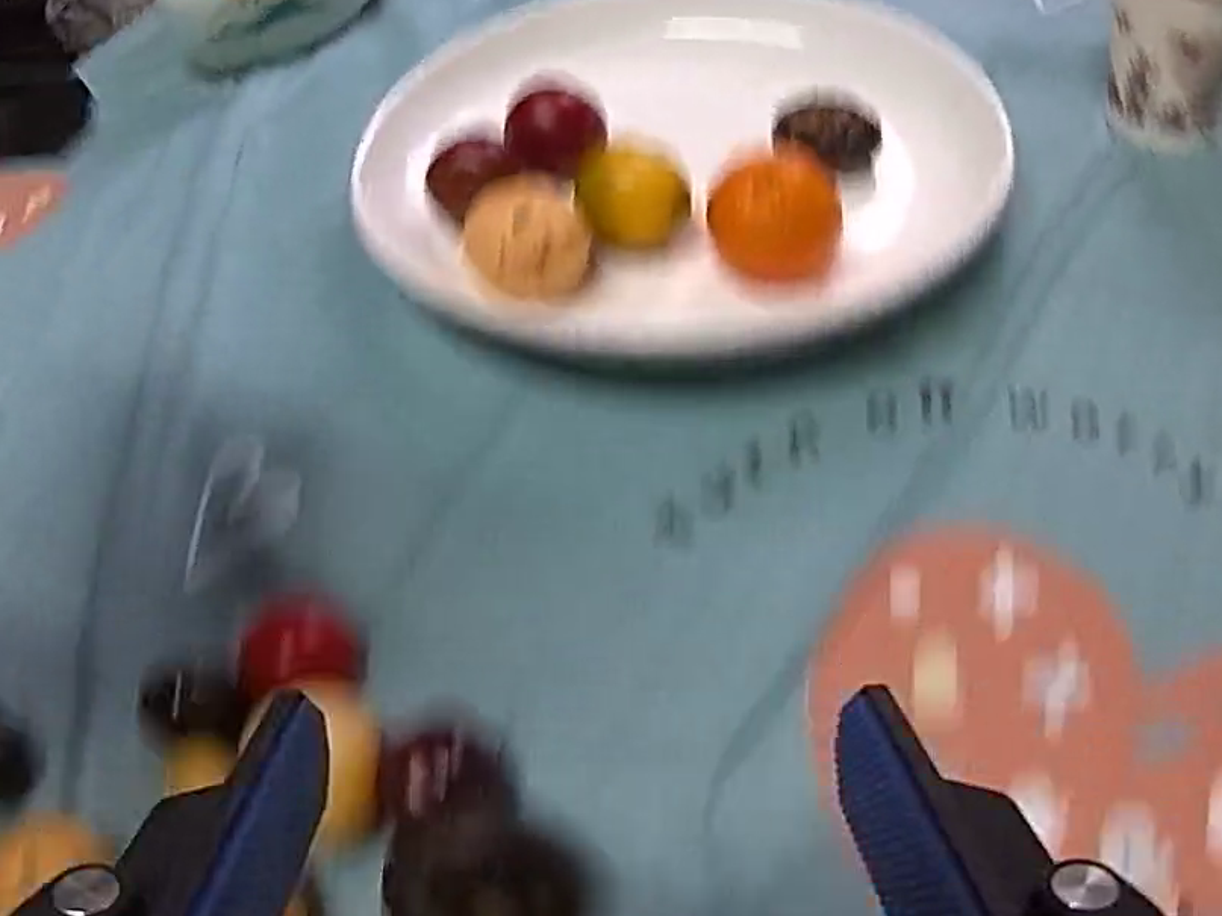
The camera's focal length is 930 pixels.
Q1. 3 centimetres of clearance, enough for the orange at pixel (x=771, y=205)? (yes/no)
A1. no

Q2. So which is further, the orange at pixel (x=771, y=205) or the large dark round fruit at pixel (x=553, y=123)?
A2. The large dark round fruit is farther.

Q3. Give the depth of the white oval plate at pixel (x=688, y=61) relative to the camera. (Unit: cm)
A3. Looks like 40.1 centimetres.

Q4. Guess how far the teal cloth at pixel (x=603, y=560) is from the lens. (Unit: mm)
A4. I'd say 258 millimetres.

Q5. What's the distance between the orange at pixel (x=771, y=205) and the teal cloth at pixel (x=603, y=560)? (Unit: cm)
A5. Best guess: 12.5 centimetres.

